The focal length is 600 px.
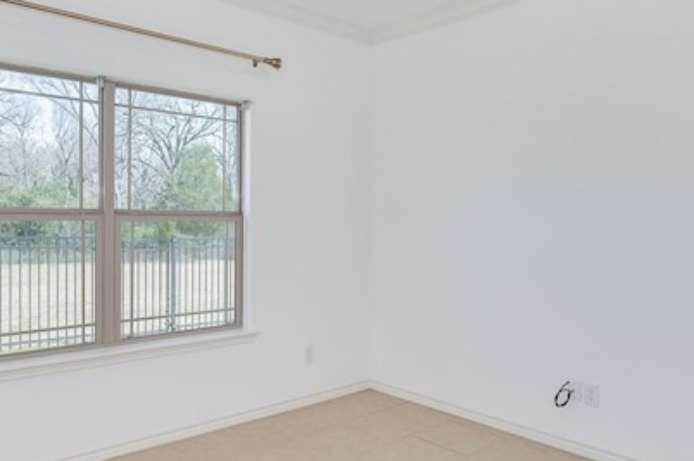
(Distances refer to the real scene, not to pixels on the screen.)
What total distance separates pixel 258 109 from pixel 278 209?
0.67 m

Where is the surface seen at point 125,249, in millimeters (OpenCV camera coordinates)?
(-1248, 106, 3247)

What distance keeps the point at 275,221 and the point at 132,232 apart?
3.22ft

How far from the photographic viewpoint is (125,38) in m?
3.14

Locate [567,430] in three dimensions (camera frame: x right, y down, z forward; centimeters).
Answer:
(123, 113, 349)

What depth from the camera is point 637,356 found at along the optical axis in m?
3.23

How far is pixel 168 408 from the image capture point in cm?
337

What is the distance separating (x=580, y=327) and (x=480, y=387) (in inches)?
31.0

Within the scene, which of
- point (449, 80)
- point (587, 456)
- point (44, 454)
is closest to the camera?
point (44, 454)

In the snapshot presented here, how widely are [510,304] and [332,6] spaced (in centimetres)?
222

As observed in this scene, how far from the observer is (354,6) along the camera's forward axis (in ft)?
12.8

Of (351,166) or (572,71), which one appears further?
(351,166)

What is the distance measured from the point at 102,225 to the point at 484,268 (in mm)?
2332

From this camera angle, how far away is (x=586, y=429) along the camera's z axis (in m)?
3.42

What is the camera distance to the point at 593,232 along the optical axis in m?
3.39

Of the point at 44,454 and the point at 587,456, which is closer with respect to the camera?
the point at 44,454

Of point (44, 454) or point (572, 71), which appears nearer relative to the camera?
point (44, 454)

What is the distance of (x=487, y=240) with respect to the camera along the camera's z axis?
386 centimetres

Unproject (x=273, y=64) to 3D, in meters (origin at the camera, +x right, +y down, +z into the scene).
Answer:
(-0.48, -1.07, 3.79)

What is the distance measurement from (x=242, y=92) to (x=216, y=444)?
2129 mm

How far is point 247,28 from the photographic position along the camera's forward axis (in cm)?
373

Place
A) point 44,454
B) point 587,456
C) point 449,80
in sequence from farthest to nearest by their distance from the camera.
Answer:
point 449,80 > point 587,456 > point 44,454

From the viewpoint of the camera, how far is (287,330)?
402cm
